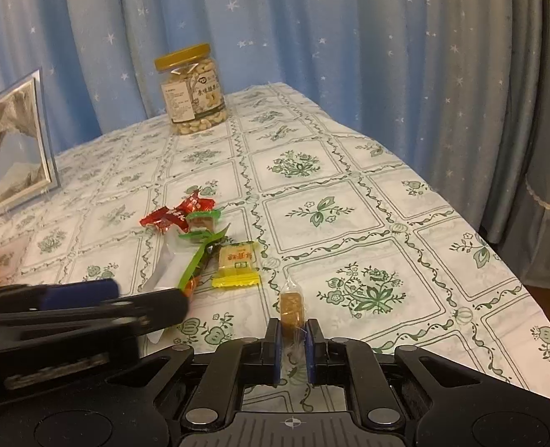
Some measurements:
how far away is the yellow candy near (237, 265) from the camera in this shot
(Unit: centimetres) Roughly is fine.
about 21 cm
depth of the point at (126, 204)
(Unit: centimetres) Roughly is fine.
about 33 cm
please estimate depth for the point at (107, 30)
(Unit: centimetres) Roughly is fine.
about 53 cm
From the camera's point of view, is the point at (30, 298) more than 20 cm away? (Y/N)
N
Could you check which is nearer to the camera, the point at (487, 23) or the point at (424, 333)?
the point at (424, 333)
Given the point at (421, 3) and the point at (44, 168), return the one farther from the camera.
the point at (421, 3)
